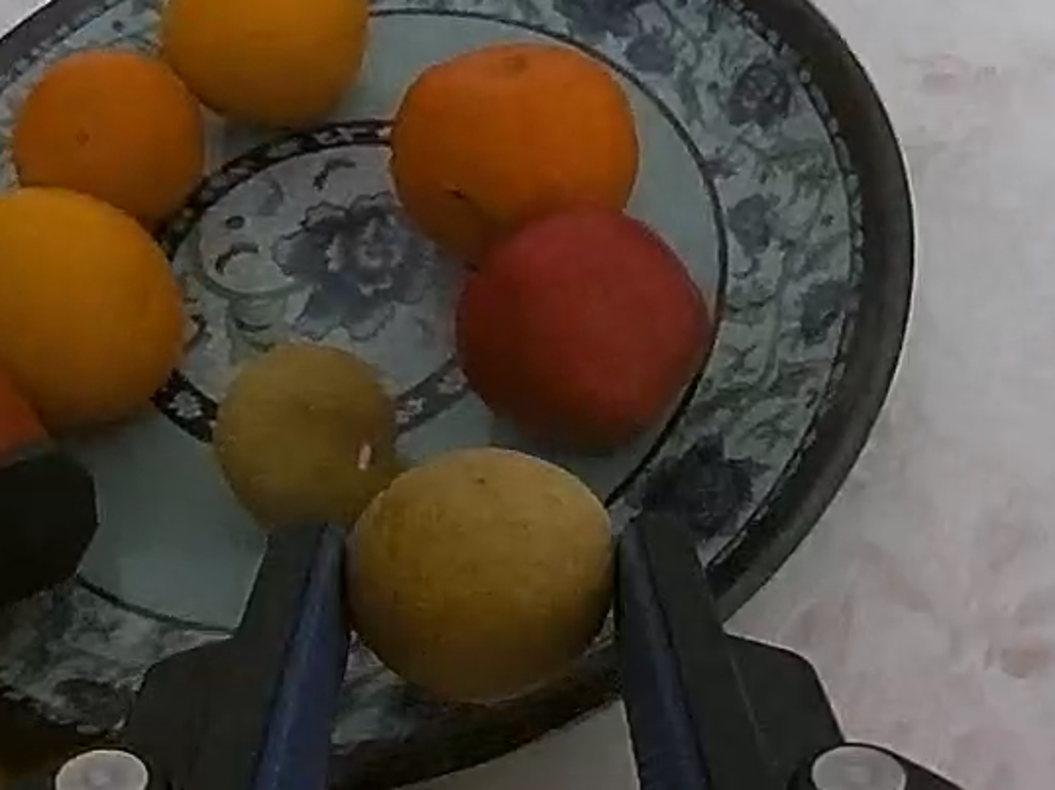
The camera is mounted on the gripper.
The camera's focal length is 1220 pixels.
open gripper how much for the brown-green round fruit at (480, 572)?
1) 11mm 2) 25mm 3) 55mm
2
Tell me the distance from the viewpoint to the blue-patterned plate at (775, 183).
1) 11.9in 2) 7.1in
2
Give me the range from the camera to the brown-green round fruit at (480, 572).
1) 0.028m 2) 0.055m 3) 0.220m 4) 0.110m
4
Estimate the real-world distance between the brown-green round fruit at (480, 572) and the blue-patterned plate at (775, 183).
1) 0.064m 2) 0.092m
2
